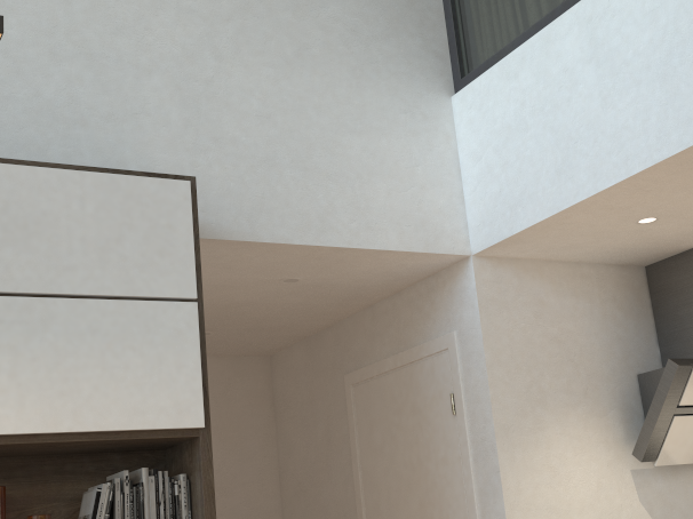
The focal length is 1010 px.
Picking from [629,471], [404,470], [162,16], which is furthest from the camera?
[404,470]

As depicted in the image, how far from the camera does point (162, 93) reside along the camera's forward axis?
364 cm

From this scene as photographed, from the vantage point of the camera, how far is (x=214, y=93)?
12.3ft

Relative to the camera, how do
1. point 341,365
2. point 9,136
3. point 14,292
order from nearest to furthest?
1. point 14,292
2. point 9,136
3. point 341,365

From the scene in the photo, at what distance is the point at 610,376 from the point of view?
14.0 feet

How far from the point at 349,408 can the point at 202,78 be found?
1893 millimetres

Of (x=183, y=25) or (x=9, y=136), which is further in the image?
(x=183, y=25)

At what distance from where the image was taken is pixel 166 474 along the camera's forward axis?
119 inches

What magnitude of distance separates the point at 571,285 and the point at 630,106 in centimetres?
114

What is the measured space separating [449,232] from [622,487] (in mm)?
1273

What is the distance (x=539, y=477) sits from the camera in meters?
3.94

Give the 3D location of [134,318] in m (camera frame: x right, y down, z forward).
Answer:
(-0.62, 0.17, 2.99)

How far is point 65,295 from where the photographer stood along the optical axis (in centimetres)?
292

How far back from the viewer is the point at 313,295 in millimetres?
4491

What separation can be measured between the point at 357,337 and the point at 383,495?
0.77 meters

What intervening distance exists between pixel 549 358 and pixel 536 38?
129 cm

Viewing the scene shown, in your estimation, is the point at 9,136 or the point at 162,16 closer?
the point at 9,136

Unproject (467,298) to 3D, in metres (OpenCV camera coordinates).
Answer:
(0.49, 0.16, 4.11)

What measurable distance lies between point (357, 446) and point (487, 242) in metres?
1.36

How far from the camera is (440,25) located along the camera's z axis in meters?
4.38

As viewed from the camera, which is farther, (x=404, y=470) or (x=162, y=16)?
(x=404, y=470)

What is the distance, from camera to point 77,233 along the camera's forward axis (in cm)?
298

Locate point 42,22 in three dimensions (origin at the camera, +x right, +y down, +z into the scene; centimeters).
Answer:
(-103, -81, 350)
